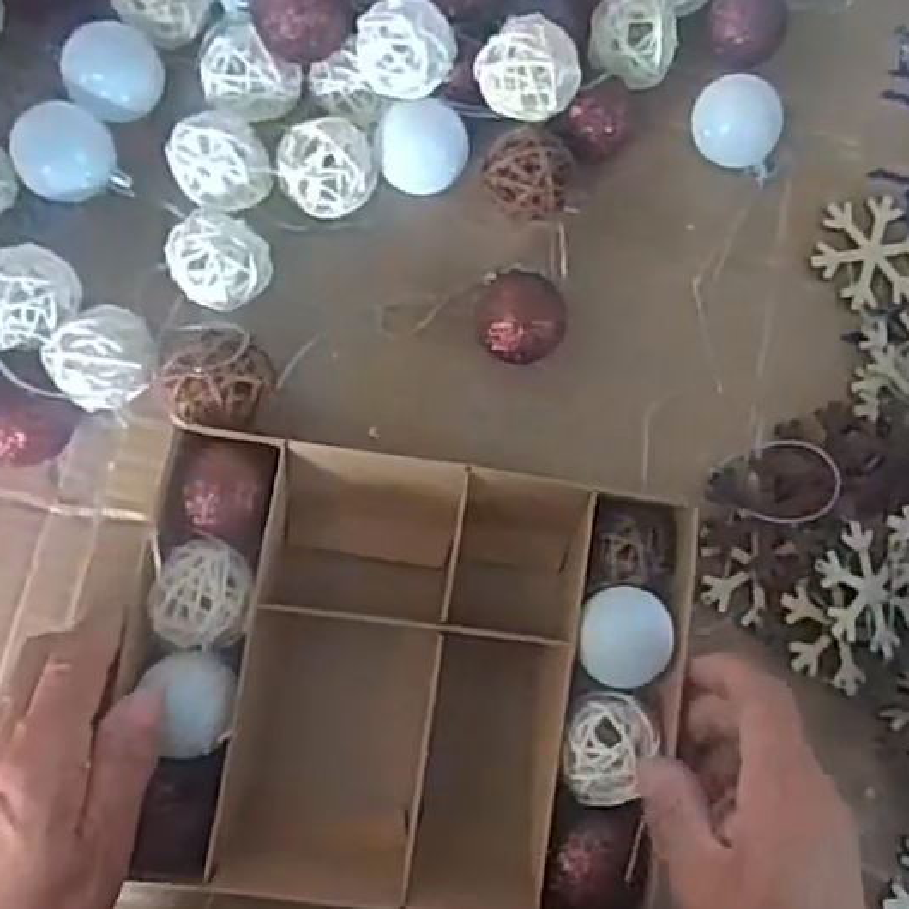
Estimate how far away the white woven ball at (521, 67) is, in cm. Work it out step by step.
Endpoints: (528, 13), (528, 123)
Real span ≈ 4.4 cm
Apparent span = 123 - 13 = 110 px
Focal length ≈ 1050 px
Distance = focal length × real span / apparent span = 1050 × 4.4 / 110 = 42.0 cm
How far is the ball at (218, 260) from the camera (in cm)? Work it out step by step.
Endpoints: (164, 260), (272, 260)
Real span ≈ 4.3 cm
Apparent span = 272 - 164 = 108 px
Distance = focal length × real span / apparent span = 1050 × 4.3 / 108 = 41.8 cm
